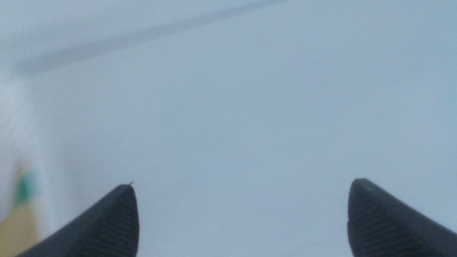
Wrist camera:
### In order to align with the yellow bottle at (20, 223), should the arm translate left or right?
Left

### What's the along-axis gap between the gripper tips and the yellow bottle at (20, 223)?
22.4 centimetres

